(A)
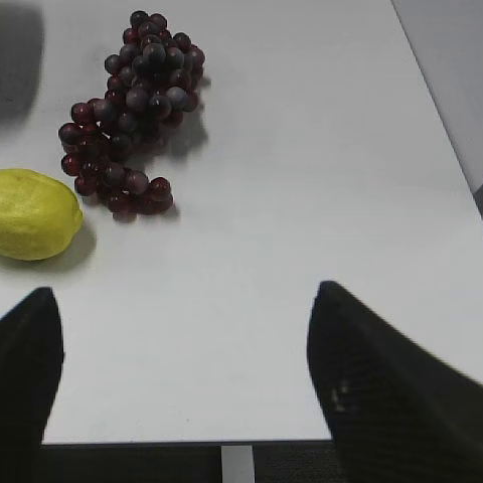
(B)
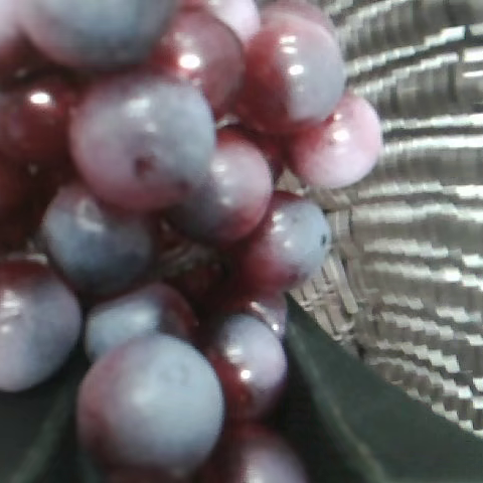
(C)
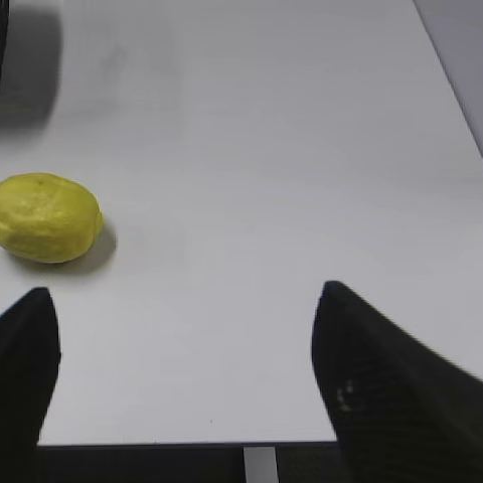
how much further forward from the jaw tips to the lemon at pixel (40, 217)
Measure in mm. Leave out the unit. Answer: 211
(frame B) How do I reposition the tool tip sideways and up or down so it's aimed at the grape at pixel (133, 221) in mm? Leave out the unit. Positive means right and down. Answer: (-10, -39)
